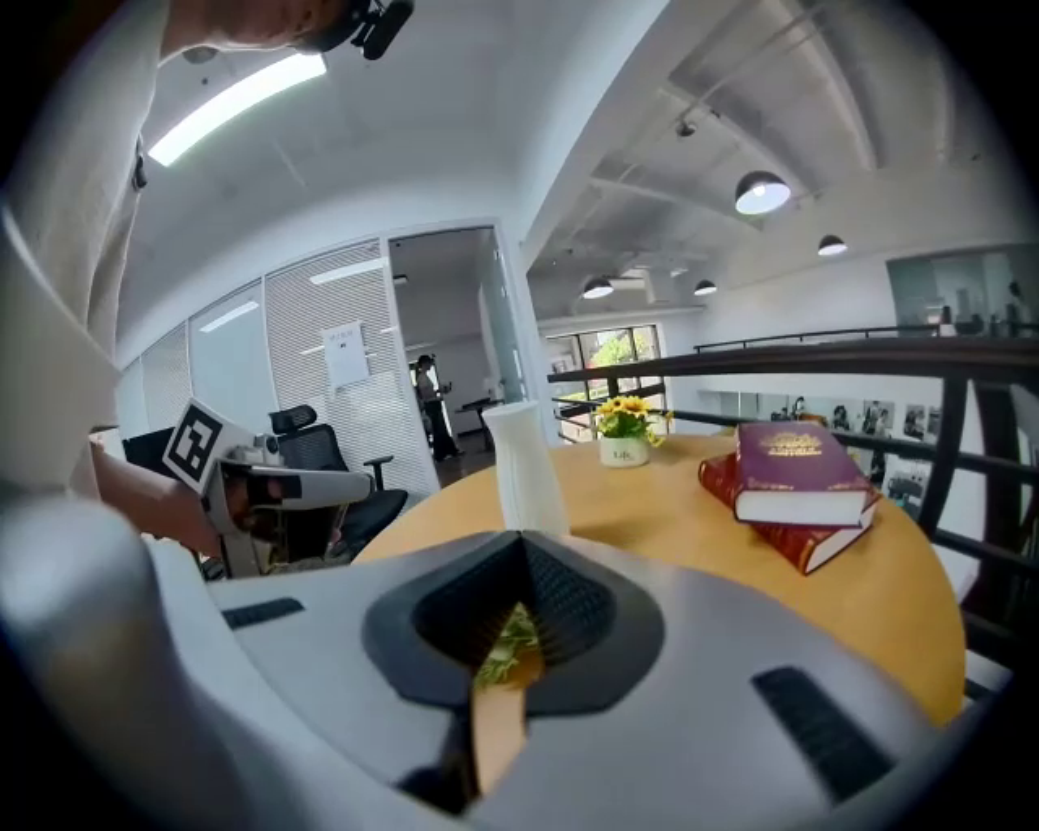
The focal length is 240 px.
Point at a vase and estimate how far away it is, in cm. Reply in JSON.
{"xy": [523, 469], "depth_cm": 29.8}
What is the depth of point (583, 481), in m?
0.550
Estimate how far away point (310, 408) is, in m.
1.360
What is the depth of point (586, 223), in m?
3.238
